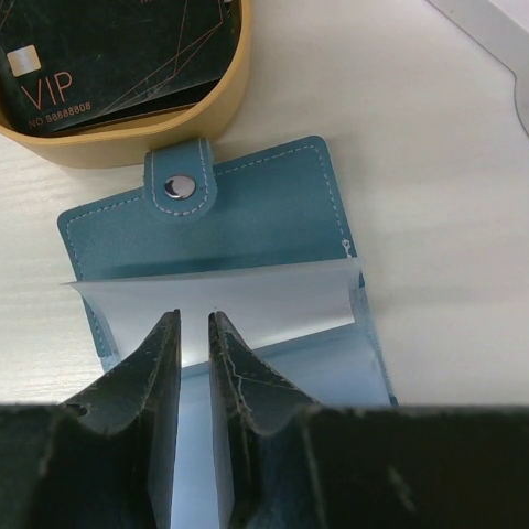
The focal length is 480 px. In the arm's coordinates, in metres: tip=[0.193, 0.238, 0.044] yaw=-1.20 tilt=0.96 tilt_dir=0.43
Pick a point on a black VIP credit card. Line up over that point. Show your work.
Black VIP credit card: pixel (101, 61)
Spot straight below the gripper: (199, 317)
Error right in the picture: about -0.035 m
Error up in the picture: about 0.093 m
Picture right, in the arm's axes = (cos(yaw), sin(yaw)) = (cos(-1.20), sin(-1.20)) = (0.362, -0.932)
Picture up, in the arm's axes = (-sin(yaw), cos(yaw)) = (0.932, 0.362)
Move = error right * picture right + error up * picture up = -0.035 * (0.362, -0.932) + 0.093 * (0.932, 0.362) = (0.074, 0.066) m
New position = tip + move = (0.193, 0.238) + (0.074, 0.066) = (0.267, 0.304) m
Length of the move = sqrt(0.074^2 + 0.066^2) = 0.099 m
Already lined up (within 0.02 m)? 0.099 >= 0.02, so no
